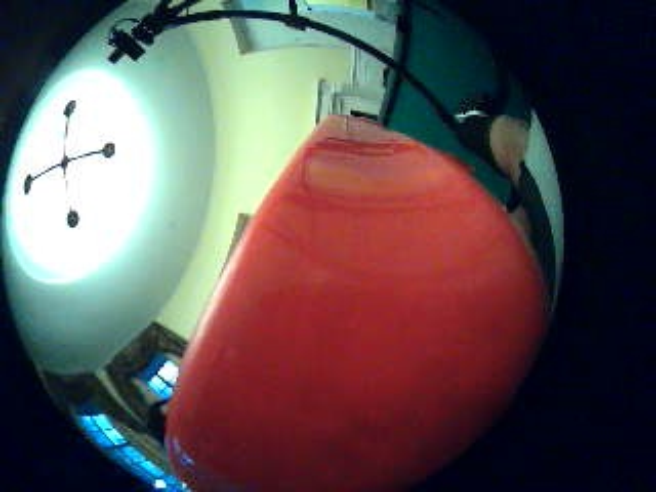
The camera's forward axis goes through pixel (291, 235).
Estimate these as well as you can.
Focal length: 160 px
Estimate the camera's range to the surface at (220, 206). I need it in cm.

approximately 350.6 cm

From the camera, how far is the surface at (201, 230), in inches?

approximately 138.6 in

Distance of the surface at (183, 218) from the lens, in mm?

approximately 3048 mm

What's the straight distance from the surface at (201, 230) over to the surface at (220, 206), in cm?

approximately 75.8 cm

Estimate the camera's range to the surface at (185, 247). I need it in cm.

approximately 319.4 cm

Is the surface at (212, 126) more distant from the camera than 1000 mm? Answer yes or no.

yes

